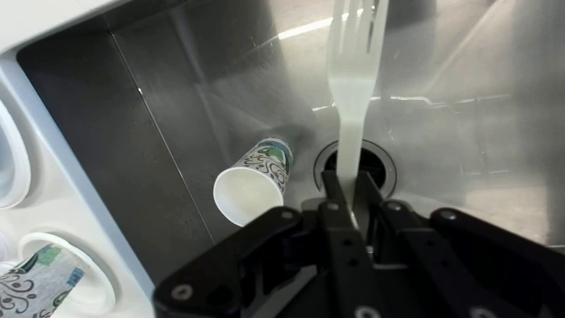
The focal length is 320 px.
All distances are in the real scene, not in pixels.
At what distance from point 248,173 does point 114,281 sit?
25.0 centimetres

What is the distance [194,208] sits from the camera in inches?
22.51

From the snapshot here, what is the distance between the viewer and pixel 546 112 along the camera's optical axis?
357mm

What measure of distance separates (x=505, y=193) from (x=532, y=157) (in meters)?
0.055

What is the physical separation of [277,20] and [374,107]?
162 mm

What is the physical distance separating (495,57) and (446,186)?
16.8 centimetres

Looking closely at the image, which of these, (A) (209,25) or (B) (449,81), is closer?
(B) (449,81)

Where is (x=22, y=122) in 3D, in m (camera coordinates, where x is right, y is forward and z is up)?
(-0.275, 0.340, 0.039)

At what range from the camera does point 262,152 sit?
16.22 inches

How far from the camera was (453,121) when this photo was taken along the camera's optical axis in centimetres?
39.1

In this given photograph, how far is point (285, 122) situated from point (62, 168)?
0.904ft

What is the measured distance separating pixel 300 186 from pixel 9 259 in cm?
45.6

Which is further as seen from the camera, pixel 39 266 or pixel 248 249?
pixel 39 266

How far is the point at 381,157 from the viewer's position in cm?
44.4

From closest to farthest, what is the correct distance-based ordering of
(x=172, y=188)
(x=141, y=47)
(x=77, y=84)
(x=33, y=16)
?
(x=33, y=16)
(x=77, y=84)
(x=141, y=47)
(x=172, y=188)

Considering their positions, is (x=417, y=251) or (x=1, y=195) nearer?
(x=417, y=251)

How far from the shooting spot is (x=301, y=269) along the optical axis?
130mm

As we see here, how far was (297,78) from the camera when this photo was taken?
0.425 m

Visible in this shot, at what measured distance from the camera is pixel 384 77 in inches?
15.46

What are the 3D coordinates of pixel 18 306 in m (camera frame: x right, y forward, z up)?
(-0.290, 0.353, -0.159)

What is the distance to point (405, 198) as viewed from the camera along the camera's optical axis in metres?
0.460

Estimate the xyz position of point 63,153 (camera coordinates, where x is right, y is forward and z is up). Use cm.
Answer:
(-24.9, 36.5, 0.7)

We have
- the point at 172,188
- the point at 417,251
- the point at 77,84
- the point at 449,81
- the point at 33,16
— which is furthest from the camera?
the point at 172,188
